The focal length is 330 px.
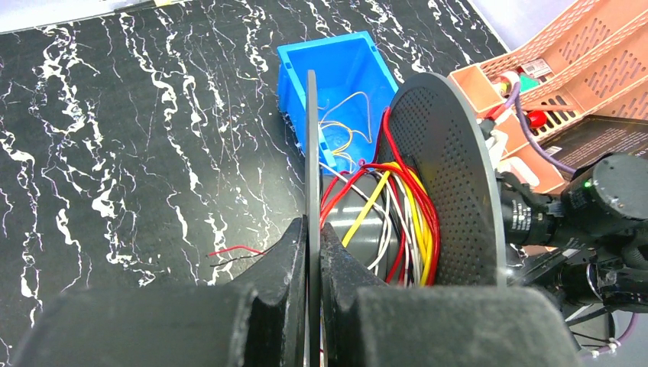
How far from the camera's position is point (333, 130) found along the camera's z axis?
568 mm

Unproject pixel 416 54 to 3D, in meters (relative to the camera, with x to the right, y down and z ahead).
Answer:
(0.204, -0.272, 0.678)

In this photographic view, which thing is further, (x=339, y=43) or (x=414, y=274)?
(x=339, y=43)

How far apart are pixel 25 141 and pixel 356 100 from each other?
515 millimetres

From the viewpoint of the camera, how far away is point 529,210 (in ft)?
1.078

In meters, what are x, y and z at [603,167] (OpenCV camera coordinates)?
(0.238, -0.016, 0.272)

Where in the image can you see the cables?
[408,222]

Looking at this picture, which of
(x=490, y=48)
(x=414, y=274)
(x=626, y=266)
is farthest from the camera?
(x=490, y=48)

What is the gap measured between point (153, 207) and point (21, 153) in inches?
8.01

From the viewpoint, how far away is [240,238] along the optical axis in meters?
0.479

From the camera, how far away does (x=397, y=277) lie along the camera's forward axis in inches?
6.47

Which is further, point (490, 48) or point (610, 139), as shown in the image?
point (490, 48)

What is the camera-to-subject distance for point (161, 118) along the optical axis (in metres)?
0.526

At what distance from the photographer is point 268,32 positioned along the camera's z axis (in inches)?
24.80

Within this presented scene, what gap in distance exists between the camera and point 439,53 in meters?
0.691

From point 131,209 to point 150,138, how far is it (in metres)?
0.117

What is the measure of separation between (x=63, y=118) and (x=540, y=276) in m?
0.789

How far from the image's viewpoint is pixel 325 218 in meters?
0.165
